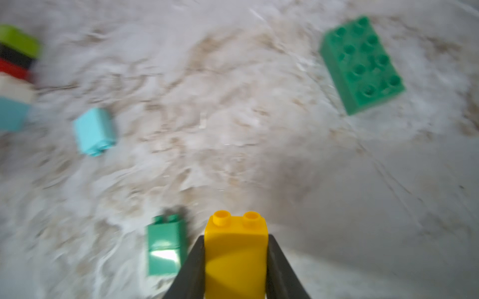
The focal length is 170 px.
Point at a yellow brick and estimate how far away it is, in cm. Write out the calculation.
Location: (235, 235)
Endpoints: (205, 254), (266, 254)
Apparent size = 266 - 205 = 61 px
Actual size ≈ 2.8 cm
Distance = focal length × actual size / apparent size = 170 × 2.8 / 61 = 7.8 cm
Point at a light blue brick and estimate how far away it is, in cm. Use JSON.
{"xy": [93, 127], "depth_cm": 17.8}
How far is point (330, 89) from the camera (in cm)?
14.5
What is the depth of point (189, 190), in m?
0.161
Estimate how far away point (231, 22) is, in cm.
17.6
